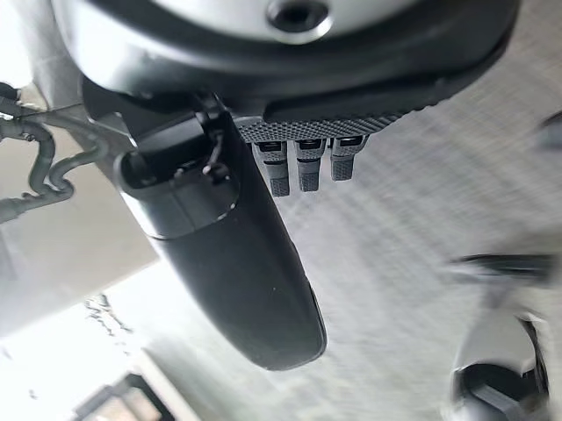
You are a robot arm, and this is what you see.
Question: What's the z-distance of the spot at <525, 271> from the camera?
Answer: 522 mm

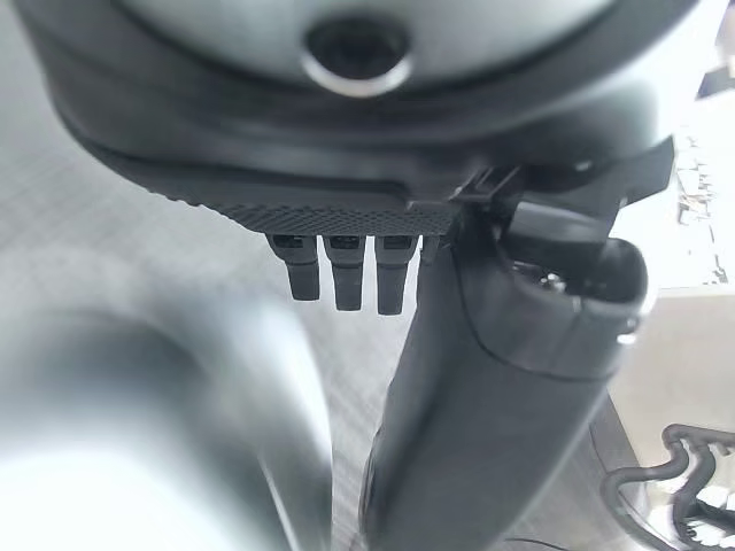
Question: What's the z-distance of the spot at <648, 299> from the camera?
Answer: 62 mm

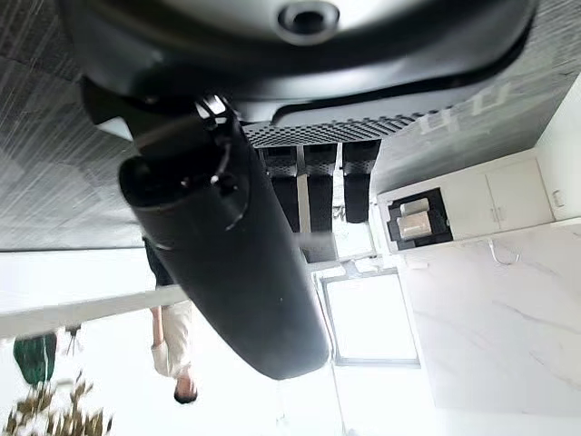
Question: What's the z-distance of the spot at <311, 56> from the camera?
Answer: 69 mm

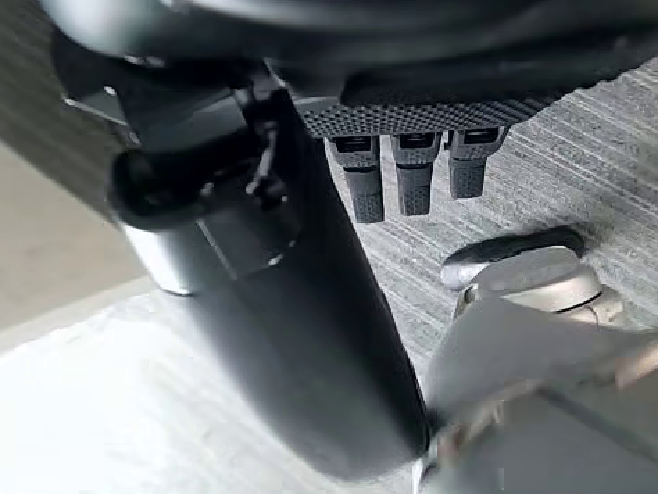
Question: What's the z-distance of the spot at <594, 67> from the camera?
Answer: 90 mm

